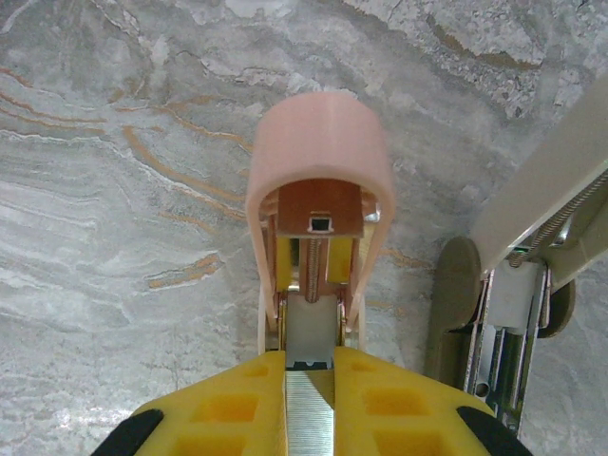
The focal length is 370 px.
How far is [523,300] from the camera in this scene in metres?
0.098

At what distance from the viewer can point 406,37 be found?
0.120 m

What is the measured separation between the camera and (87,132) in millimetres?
117

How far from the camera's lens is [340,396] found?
0.223ft

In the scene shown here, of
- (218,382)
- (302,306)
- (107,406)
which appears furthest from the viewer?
(107,406)

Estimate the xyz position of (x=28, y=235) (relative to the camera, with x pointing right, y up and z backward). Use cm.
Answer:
(-8.8, -0.2, -11.6)

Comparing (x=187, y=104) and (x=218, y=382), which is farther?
(x=187, y=104)

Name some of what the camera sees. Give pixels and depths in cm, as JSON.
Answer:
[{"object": "open pale-pink stapler", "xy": [320, 153], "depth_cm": 4.9}, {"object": "ribbed grey staple strip", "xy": [311, 428], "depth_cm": 9.4}]

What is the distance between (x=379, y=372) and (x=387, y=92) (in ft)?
0.281

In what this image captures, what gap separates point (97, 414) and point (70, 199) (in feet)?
0.224

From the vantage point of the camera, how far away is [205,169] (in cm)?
11.8

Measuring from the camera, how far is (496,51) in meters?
0.120

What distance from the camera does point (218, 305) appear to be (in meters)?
0.117

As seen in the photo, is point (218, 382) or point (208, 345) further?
point (208, 345)

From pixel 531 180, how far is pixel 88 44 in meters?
0.133

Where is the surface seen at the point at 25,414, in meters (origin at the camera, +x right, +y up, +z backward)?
(-0.088, -0.058, -0.115)

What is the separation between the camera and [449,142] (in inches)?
4.69

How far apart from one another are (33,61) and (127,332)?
92mm
